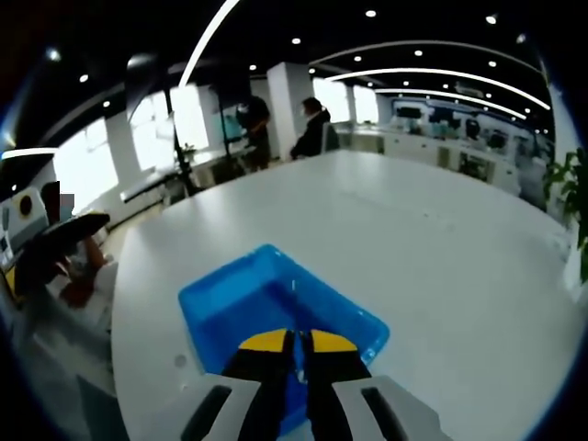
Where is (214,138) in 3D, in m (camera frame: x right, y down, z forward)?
(-1.657, -1.969, 3.342)

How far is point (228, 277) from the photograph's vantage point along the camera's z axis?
0.207 meters

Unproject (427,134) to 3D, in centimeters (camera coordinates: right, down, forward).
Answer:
(318.9, -245.0, 345.8)

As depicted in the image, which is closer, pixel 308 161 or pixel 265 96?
pixel 308 161

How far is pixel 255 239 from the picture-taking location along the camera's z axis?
348mm

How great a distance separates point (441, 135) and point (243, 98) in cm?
435.8

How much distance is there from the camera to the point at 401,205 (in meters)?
0.396

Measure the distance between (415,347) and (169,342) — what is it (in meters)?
0.274

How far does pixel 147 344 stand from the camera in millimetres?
164

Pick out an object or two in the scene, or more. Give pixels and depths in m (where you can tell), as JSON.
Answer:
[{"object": "container", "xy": [249, 304], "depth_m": 0.218}, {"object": "thin tweezers", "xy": [300, 376]}]

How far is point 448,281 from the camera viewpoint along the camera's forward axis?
0.650ft

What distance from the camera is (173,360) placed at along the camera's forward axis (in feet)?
0.499

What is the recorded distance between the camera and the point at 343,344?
0.084 m

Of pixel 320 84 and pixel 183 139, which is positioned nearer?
pixel 183 139

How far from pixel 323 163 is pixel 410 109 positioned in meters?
4.554

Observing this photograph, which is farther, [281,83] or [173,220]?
[281,83]

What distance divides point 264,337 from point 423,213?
0.408 metres

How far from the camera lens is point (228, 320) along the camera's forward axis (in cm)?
20.0
